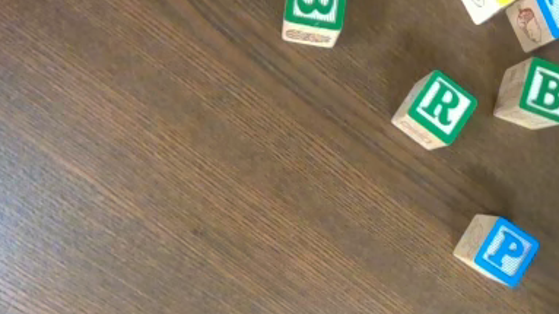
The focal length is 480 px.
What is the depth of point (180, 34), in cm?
26.1
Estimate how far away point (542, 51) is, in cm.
29.5
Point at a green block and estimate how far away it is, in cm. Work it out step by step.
Position in the image: (442, 105)
Opposite edges: (420, 91), (464, 123)
Apparent size = sqrt((464 - 420)^2 + (123 - 91)^2) = 54 px
Physical size ≈ 2.9 cm
Depth = focal length * physical size / apparent size = 480 * 2.9 / 54 = 25.8 cm
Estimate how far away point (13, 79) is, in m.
0.249
